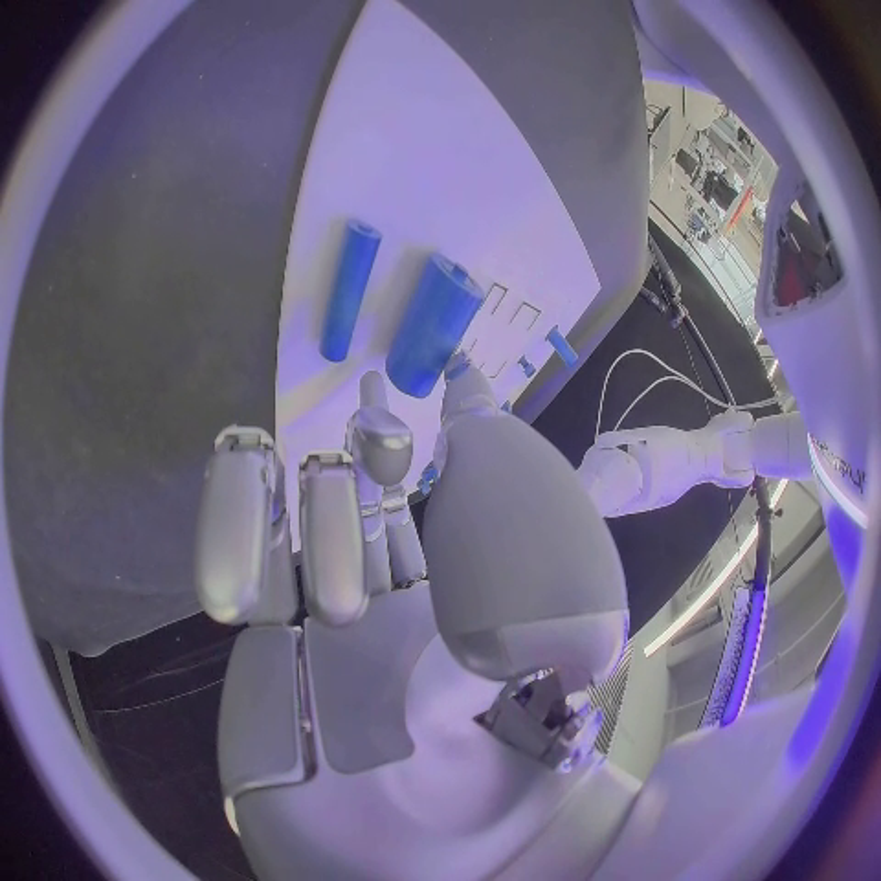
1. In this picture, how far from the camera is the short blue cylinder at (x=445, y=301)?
10.8 cm
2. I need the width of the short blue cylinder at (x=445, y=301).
3.1 cm
